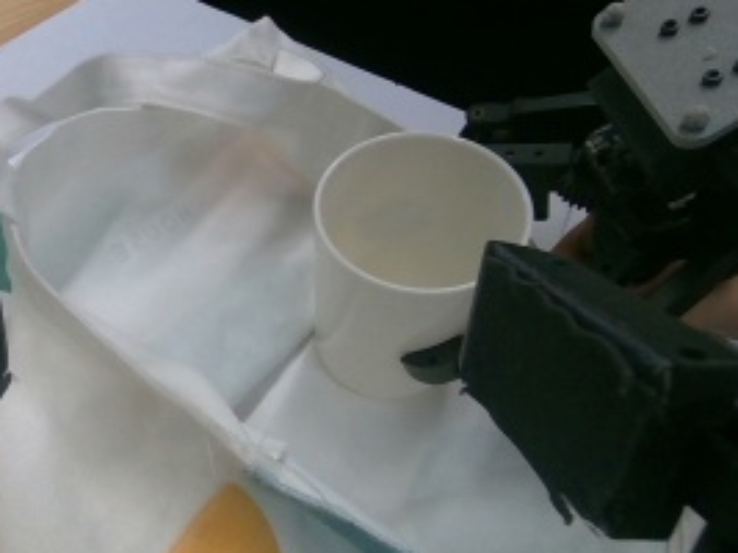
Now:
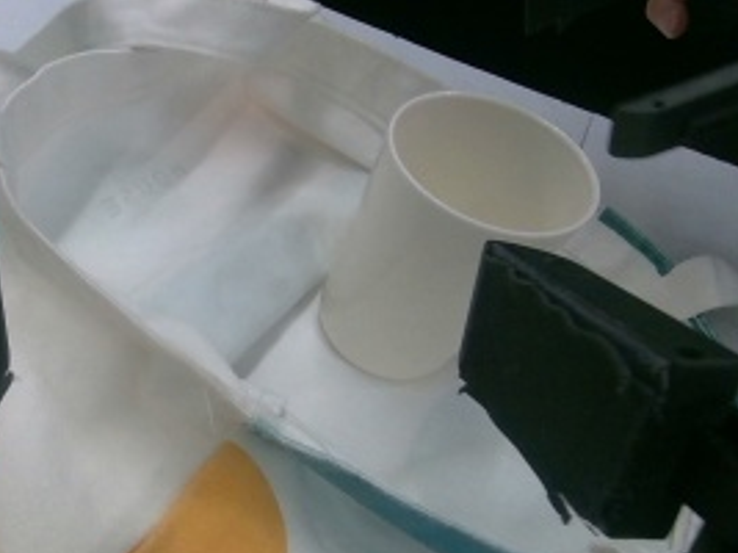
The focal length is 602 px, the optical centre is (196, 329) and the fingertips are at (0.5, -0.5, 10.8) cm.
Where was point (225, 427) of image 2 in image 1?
[226, 471]
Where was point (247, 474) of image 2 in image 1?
[248, 516]
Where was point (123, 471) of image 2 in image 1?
[128, 512]
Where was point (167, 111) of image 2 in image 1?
[177, 161]
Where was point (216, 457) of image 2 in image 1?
[218, 499]
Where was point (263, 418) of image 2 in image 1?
[262, 466]
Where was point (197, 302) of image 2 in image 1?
[202, 347]
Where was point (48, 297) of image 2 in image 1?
[57, 341]
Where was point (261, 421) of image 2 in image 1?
[260, 469]
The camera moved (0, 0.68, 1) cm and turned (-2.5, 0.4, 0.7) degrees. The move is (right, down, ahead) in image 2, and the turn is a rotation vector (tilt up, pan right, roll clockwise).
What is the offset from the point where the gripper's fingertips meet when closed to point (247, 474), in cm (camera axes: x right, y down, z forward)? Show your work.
Match in image 1: (248, 516)
Lens distortion: small, but the point shifts too little to triangulate reliably
Estimated depth ≈ 19.2 cm
Right of the camera = (x - centre x) · depth / focal length = (247 - 196) · 19.2 / 602 = 1.6 cm
Down from the camera = (y - centre y) · depth / focal length = (474 - 329) · 19.2 / 602 = 4.6 cm
Offset = (right, down, depth) - fingertips = (1.6, 4.6, 19.2) - (0.5, -0.5, 10.8) = (1.1, 5.1, 8.4) cm
Is that point where the fingertips would close? no
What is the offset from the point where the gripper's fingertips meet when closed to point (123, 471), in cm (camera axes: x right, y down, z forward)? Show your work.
Match in image 1: (128, 512)
Lens distortion: small
With the camera's turn undone = (128, 512) rotated by (2.5, -0.4, -0.7) degrees = (127, 485)
Shift in y = 485 - 471 = 14 px
Pixels from centre = 485 - 329 = 156 px
Depth = (focal length · move down - pixels from centre · move ahead) / shift = (602 · 0.68 - 156 · 1) / 14 = (409.36 - 156) / 14 = 253.36 / 14 = 18.1 cm
Right of the camera = (x - centre x) · depth / focal length = (123 - 196) · 18.1 / 602 = -2.2 cm
Down from the camera = (y - centre y) · depth / focal length = (471 - 329) · 18.1 / 602 = 4.3 cm
Offset = (right, down, depth) - fingertips = (-2.2, 4.3, 18.1) - (0.5, -0.5, 10.8) = (-2.7, 4.8, 7.3) cm
Is that point where the fingertips would close? no
